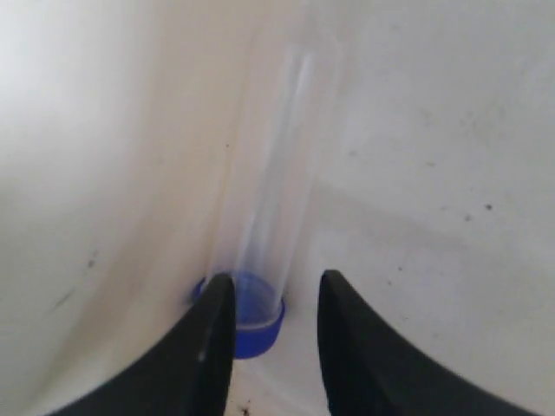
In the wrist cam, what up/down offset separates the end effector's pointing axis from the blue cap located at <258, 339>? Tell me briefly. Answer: 3.6 centimetres down.
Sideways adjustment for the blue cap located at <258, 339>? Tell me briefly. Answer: It's 0.6 centimetres to the left.
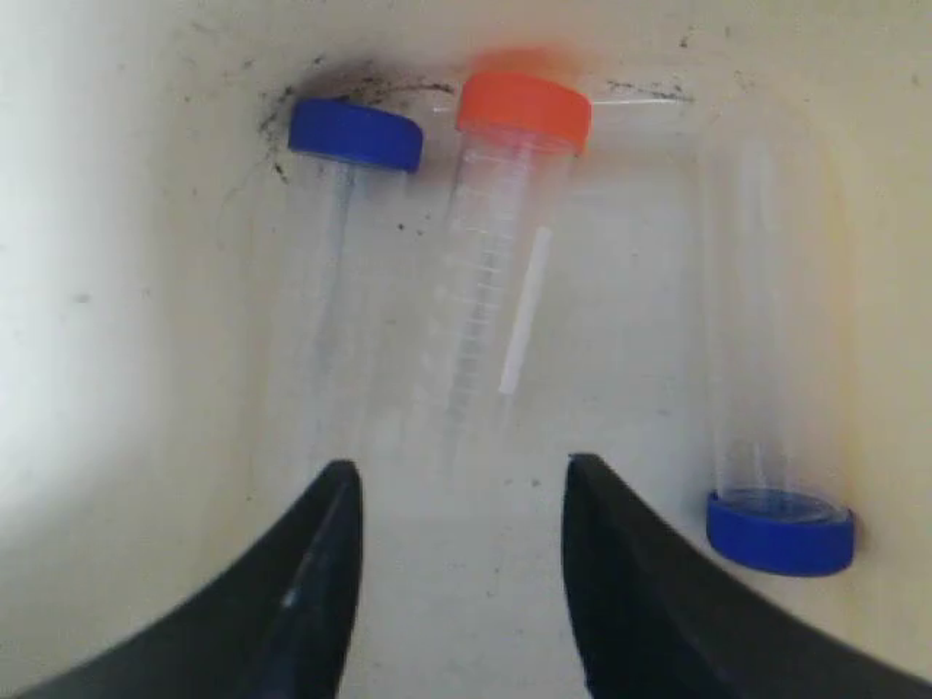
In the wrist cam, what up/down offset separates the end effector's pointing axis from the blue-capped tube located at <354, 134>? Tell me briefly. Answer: 5.2 centimetres up.
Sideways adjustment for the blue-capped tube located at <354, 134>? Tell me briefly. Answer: It's 2.6 centimetres to the left.
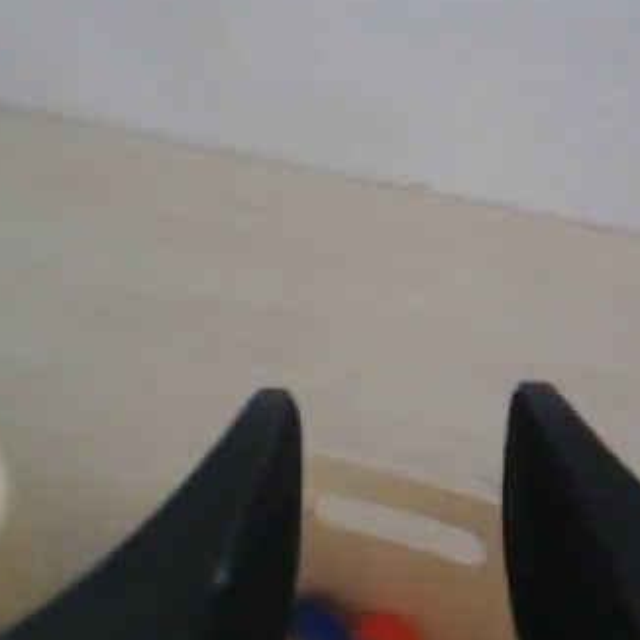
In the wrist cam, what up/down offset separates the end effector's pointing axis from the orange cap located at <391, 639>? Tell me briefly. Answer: 30.1 centimetres down.
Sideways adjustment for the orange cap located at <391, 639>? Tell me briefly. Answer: It's 0.3 centimetres to the left.
